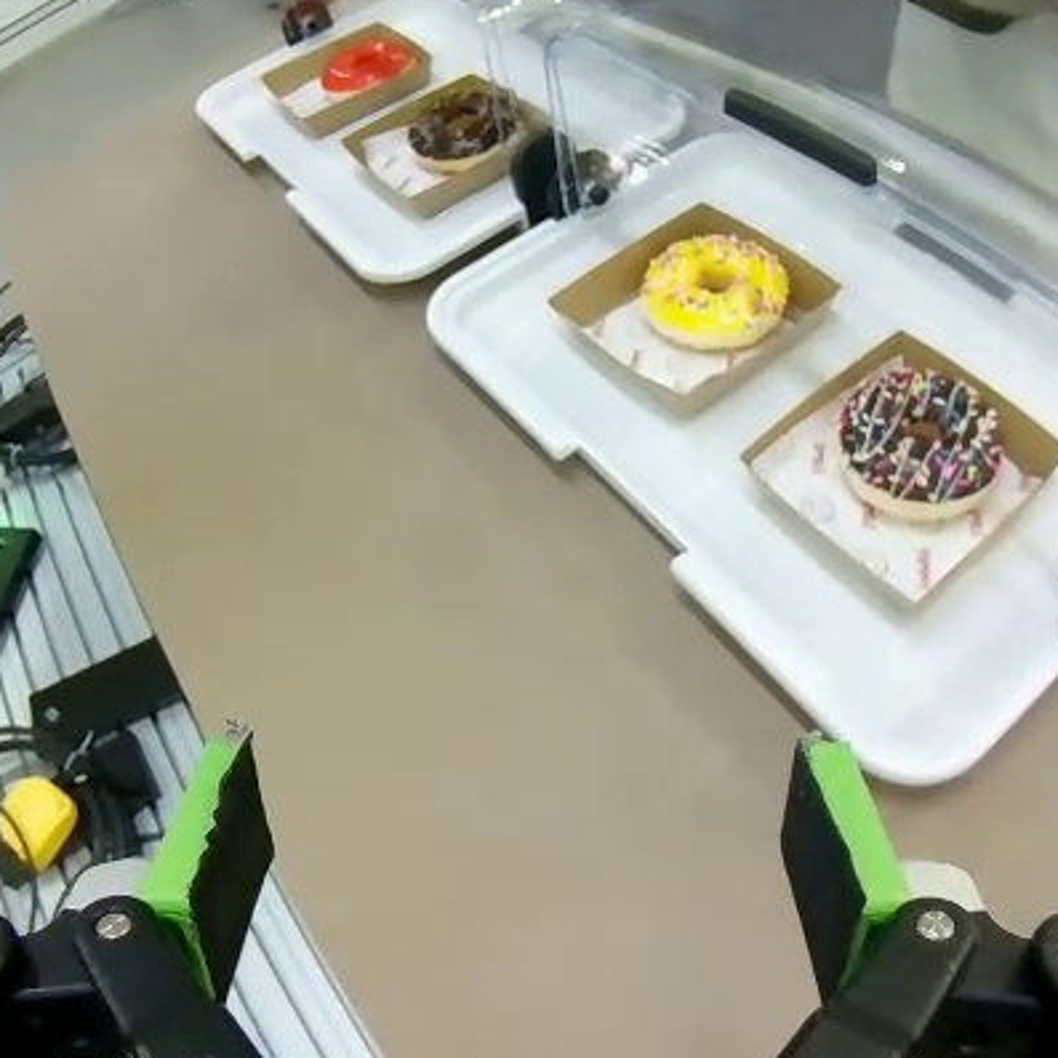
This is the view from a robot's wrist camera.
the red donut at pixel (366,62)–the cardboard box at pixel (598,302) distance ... 16.8in.
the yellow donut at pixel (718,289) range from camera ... 24.1in.
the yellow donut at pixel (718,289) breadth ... 3.6in.
